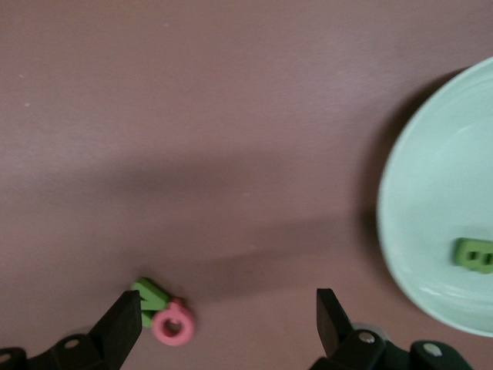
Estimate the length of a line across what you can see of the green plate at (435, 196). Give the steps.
Actual span ≈ 15.3 cm
Opposite edges: (435, 94), (435, 317)
Span in pixels = 317 - 94 = 223 px
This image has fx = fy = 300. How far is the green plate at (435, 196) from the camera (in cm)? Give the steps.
Depth = focal length * actual span / span in pixels = 300 * 15.3 / 223 = 20.6 cm
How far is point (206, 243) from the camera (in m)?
0.233
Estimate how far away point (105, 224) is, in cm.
23.4
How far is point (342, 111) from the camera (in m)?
0.212
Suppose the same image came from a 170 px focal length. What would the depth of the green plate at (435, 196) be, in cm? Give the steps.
Depth = focal length * actual span / span in pixels = 170 * 15.3 / 223 = 11.7 cm
